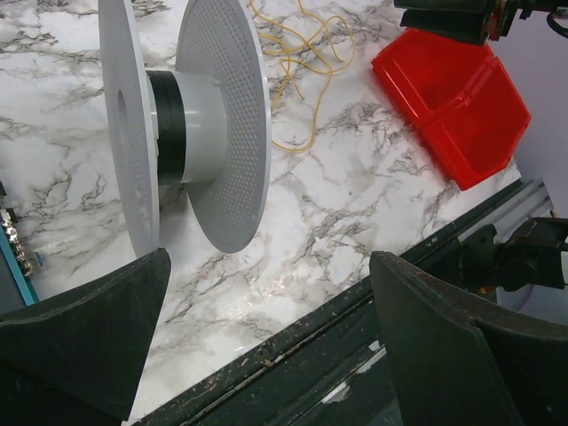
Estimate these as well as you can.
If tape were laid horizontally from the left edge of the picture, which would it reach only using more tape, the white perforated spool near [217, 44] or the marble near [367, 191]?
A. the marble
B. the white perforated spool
A
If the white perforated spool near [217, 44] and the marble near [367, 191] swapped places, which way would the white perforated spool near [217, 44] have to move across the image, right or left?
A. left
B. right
B
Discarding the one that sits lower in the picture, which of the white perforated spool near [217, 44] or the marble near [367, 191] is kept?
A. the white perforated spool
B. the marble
A
